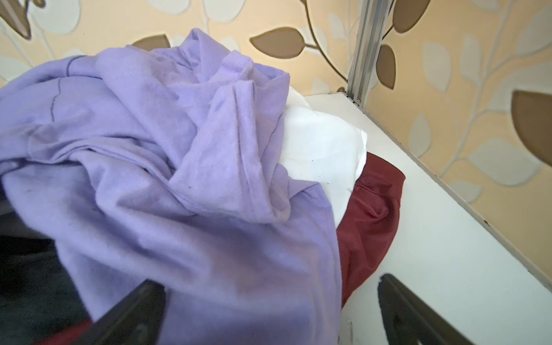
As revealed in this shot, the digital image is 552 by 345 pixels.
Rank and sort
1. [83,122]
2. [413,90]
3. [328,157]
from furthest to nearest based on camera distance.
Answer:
[413,90] → [328,157] → [83,122]

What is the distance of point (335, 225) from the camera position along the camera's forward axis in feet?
0.573

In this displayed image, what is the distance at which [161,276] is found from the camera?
0.335 feet

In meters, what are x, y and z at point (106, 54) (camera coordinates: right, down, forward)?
(-0.125, -0.082, 0.153)

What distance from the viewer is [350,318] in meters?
0.179

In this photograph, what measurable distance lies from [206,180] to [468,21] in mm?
368

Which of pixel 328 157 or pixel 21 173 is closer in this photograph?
pixel 21 173

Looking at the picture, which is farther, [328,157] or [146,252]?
[328,157]

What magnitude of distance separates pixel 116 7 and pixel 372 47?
0.466 m

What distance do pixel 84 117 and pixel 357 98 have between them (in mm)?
494

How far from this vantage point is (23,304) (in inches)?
5.07

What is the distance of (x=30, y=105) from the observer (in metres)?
0.136

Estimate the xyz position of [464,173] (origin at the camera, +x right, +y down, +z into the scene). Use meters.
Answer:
(0.262, 0.000, 0.313)

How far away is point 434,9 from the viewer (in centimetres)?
31.4

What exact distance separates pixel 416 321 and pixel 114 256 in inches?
4.80

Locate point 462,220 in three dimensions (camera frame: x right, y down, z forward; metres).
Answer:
(0.198, 0.047, 0.241)

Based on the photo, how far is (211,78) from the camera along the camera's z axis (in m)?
0.190

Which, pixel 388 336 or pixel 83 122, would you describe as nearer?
pixel 388 336

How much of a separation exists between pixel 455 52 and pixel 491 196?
18.4cm

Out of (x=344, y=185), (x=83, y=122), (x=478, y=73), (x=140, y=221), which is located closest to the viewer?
(x=140, y=221)

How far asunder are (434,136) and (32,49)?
0.664 meters

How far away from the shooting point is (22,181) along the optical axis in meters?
0.108

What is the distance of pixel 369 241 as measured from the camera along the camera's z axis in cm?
20.7
